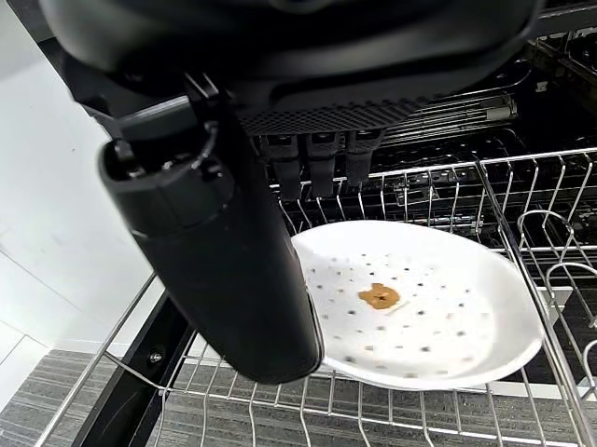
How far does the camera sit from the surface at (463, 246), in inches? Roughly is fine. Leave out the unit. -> 10
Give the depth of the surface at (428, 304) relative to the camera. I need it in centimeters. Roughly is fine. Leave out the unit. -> 24
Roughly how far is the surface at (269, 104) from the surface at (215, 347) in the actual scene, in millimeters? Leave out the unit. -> 64
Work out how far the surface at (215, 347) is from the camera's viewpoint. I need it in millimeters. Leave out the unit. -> 78
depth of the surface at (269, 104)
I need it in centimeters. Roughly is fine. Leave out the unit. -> 6
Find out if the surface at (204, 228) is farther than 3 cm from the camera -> yes
